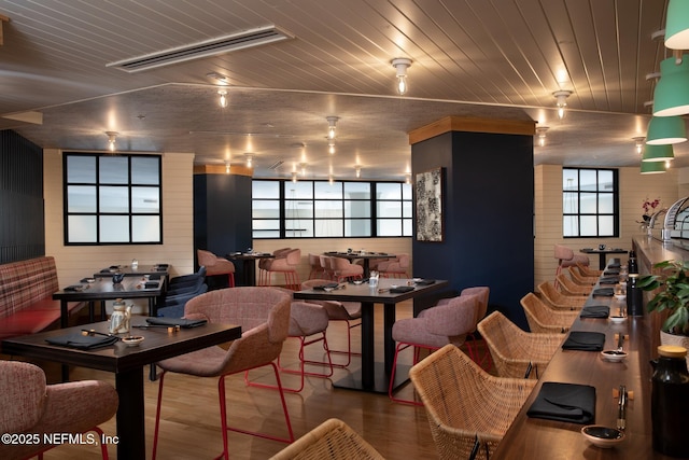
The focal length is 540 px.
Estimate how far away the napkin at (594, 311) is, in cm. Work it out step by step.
Edges: (580, 311), (609, 311)
Physical size: about 18.7 cm
Size in the image = 609 - 580 = 29 px
Depth = focal length * physical size / size in the image = 540 * 18.7 / 29 = 348.2 cm
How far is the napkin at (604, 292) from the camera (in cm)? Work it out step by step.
Edges: (592, 292), (614, 292)
Physical size: about 17.6 cm
Size in the image = 614 - 592 = 22 px
Depth = focal length * physical size / size in the image = 540 * 17.6 / 22 = 432.0 cm
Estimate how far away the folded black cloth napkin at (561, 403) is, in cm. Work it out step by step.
Edges: (528, 409), (595, 417)
Physical size: about 20.6 cm
Size in the image = sqrt((595 - 528)^2 + (417 - 409)^2) = 67 px
Depth = focal length * physical size / size in the image = 540 * 20.6 / 67 = 166.0 cm
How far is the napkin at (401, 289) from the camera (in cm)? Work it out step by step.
Edges: (389, 289), (413, 289)
Physical size: about 21.9 cm
Size in the image = 413 - 389 = 24 px
Depth = focal length * physical size / size in the image = 540 * 21.9 / 24 = 492.8 cm
